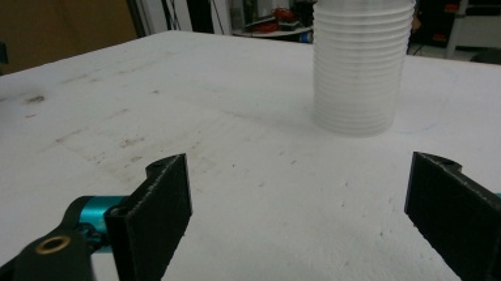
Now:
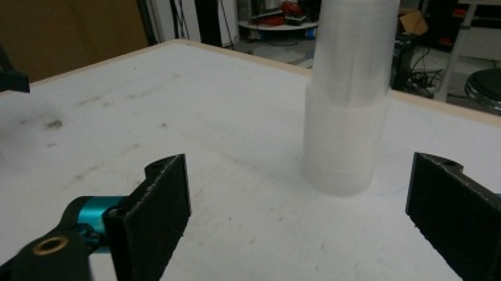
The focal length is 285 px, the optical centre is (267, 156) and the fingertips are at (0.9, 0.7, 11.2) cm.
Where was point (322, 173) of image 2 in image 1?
[336, 120]
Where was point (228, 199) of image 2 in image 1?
[230, 148]
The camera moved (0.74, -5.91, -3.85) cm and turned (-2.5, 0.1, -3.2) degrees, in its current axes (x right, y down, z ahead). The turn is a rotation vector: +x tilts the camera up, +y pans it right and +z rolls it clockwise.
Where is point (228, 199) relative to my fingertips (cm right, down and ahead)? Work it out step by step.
In image 1: (230, 148)
Lens distortion: small
Corrected for the turn = (230, 148) rotated by (2.5, -0.1, 3.2) degrees = (230, 133)
Shift in y = 133 − 199 = -66 px
Pixels from centre = 133 − 156 = -23 px
Depth = (focal length × move down − pixels from centre × move ahead) ÷ shift = (285 × (-5.91) − (-23) × (-3.85)) ÷ (-66) = (-1684.35 − 88.55) ÷ (-66) = -1772.9 ÷ (-66) = 26.9 cm
Right of the camera = (x − centre x) × depth ÷ focal length = (228 − 267) × 26.9 ÷ 285 = -3.7 cm
Down from the camera = (y − centre y) × depth ÷ focal length = (199 − 156) × 26.9 ÷ 285 = 4.1 cm
Offset = (right, down, depth) − fingertips = (-3.7, 4.1, 26.9) − (0.9, 0.7, 11.2) = (-4.6, 3.4, 15.7) cm
If I closed now, would that point be between the fingertips? no
